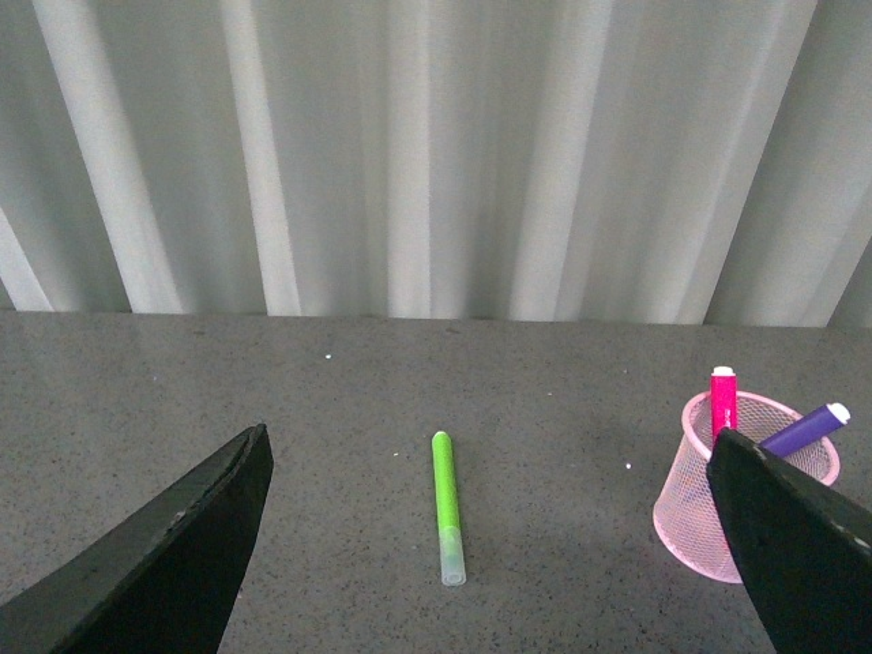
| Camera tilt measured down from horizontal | 31° |
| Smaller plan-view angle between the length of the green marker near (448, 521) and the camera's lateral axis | 86° |
